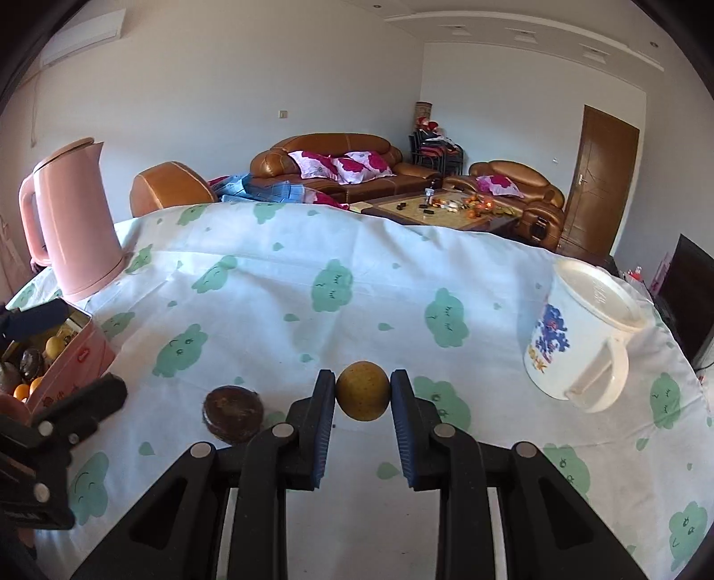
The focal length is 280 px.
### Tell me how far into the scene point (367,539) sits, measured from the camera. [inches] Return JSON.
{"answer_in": 4.2}

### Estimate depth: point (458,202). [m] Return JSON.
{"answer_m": 1.821}

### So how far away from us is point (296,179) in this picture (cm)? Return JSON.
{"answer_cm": 203.8}

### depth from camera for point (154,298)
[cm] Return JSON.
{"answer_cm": 26.1}

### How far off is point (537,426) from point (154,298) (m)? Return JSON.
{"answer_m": 0.408}

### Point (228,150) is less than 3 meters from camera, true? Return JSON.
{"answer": true}

